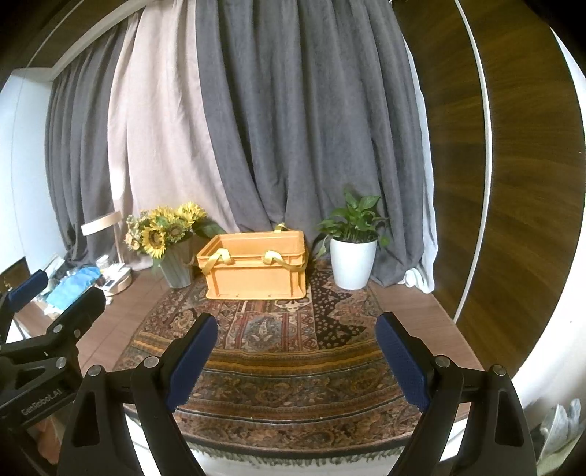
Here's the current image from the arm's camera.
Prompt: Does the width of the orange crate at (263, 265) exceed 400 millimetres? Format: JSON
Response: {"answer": false}

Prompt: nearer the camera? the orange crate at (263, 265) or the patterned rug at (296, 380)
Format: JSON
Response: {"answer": "patterned rug"}

